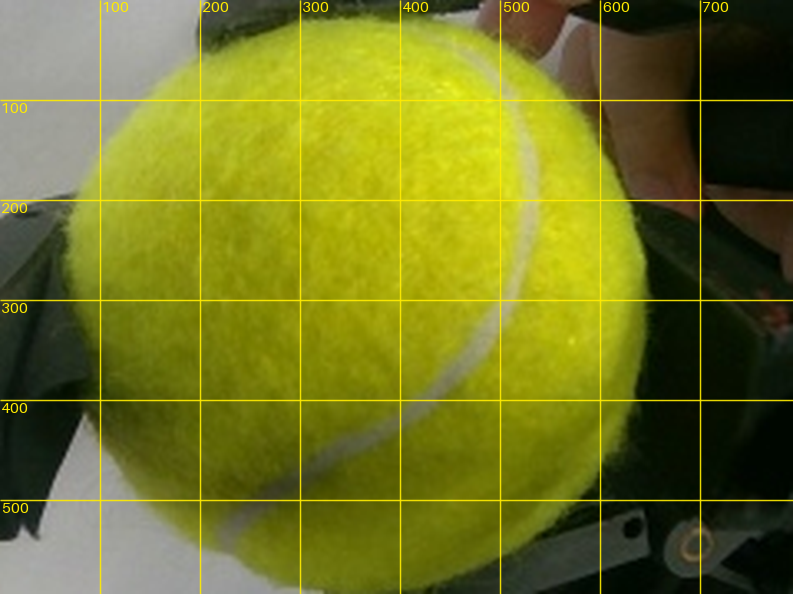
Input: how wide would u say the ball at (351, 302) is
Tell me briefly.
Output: roughly 6.2 cm
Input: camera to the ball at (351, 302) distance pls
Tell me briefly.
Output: Around 6.8 cm.
